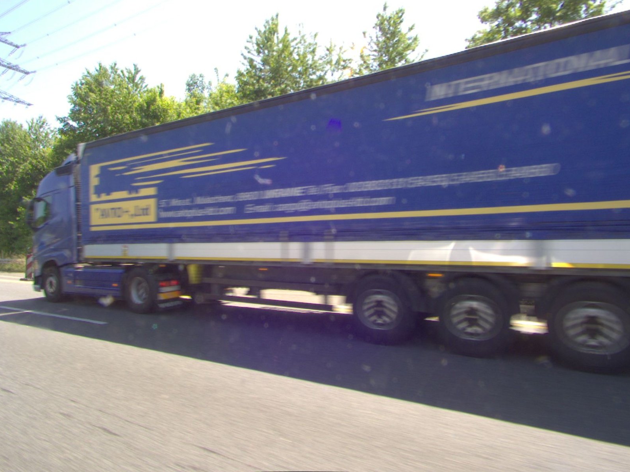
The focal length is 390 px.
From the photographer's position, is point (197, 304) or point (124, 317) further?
point (197, 304)

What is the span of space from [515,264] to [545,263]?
17.6 inches

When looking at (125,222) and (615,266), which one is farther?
(125,222)

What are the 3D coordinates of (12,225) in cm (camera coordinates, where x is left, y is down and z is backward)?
(3004, -102, -3724)

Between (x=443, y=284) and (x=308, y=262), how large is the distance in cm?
210

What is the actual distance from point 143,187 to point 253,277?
3304 mm

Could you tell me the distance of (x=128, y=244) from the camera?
8.76 meters

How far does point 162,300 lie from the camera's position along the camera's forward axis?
818 centimetres

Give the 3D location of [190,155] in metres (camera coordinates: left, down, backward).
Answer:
(2.54, -1.57, -7.77)

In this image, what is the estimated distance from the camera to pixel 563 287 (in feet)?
16.9

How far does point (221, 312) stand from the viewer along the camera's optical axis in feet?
28.4

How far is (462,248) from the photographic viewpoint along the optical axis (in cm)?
554

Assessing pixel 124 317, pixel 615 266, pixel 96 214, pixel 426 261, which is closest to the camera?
pixel 615 266

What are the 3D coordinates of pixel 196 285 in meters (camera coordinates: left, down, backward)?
(2.73, 1.10, -8.76)

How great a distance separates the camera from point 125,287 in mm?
8829

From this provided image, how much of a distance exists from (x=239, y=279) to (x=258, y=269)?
22.5 inches

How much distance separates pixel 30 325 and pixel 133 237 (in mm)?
2557

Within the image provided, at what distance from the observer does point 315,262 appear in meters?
6.31

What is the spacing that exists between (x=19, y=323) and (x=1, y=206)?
139 ft

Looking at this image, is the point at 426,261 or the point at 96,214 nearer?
the point at 426,261

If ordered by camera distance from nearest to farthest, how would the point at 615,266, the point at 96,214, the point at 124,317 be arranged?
the point at 615,266 < the point at 124,317 < the point at 96,214

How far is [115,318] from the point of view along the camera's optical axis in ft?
25.9

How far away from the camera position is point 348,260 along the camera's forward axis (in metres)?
6.02
